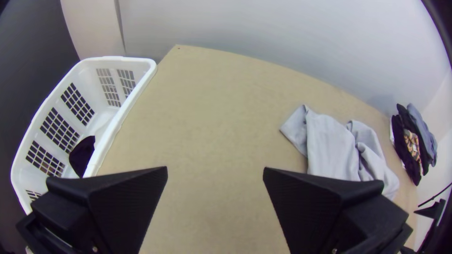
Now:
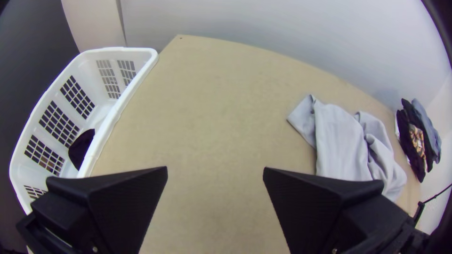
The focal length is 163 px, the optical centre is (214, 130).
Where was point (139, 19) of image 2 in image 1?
[138, 27]
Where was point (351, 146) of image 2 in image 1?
[342, 154]
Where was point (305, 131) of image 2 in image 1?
[297, 141]
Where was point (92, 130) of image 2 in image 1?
[93, 137]
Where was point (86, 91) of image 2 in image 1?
[86, 99]
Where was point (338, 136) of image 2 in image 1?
[329, 145]
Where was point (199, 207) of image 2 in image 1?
[196, 212]
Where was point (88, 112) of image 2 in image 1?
[88, 119]
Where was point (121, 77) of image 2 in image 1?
[120, 85]
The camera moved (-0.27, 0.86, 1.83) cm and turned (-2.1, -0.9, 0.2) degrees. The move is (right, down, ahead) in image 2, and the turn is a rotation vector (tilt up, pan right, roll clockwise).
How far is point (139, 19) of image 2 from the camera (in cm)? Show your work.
In image 1: (138, 27)
Lens distortion: too large to triangulate
Depth ~ 55.1 cm
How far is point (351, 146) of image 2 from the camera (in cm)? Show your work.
In image 1: (342, 154)
Lens distortion: too large to triangulate
Depth ~ 25.1 cm
